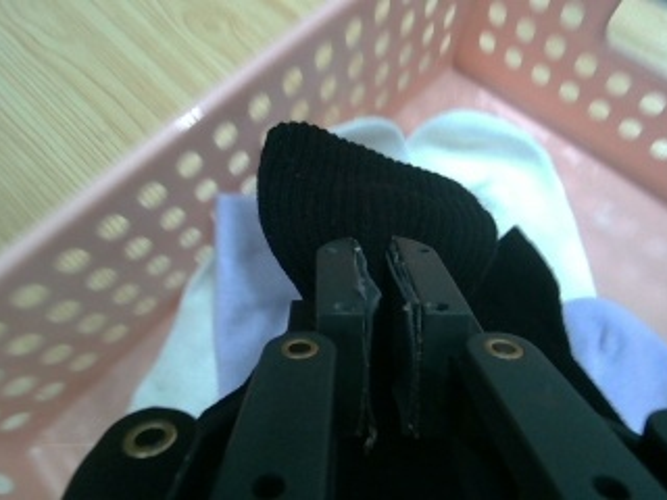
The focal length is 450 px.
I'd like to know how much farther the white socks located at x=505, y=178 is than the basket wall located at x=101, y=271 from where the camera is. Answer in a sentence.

Measured from the camera, the white socks located at x=505, y=178 sits behind the basket wall located at x=101, y=271 by 2.2 inches.

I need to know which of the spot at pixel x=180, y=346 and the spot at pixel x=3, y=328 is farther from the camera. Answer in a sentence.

Of the spot at pixel x=180, y=346 and the spot at pixel x=3, y=328, the more distant from the viewpoint is the spot at pixel x=180, y=346.

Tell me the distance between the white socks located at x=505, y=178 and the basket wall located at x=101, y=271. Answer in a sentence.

The real-world distance between the white socks located at x=505, y=178 and the basket wall located at x=101, y=271 is approximately 6.5 inches.

